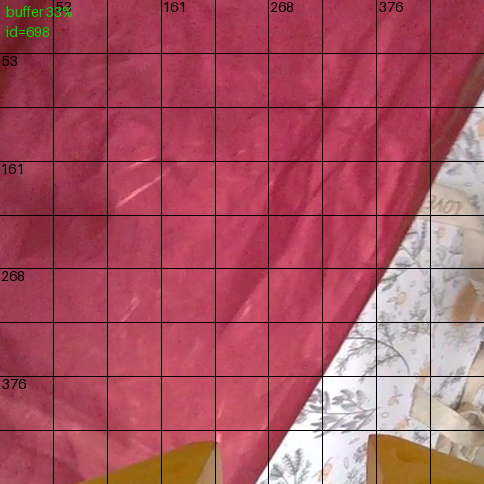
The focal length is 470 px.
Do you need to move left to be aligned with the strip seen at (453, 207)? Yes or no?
no
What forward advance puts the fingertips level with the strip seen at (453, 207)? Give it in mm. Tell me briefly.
250 mm.
